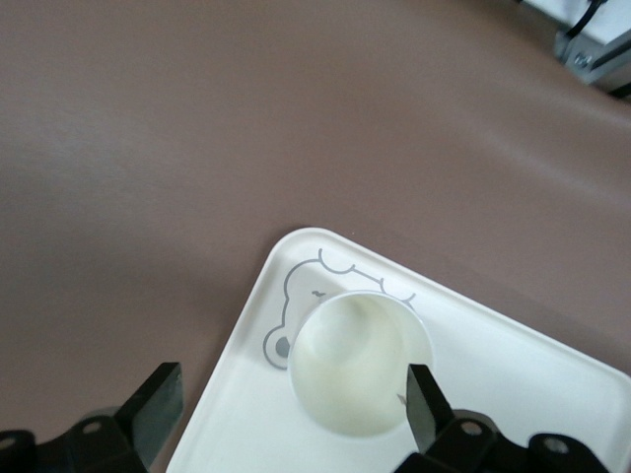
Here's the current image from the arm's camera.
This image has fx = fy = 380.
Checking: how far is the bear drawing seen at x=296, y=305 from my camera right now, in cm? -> About 26.9 cm.
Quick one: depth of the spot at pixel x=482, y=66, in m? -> I'd say 0.290 m.
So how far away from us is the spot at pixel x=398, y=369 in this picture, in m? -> About 0.265 m from the camera.
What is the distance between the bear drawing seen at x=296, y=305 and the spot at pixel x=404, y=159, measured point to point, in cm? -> About 13.3 cm, straight-line.
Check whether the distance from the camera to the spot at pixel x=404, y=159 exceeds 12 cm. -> Yes.
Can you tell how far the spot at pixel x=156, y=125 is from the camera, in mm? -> 268 mm.
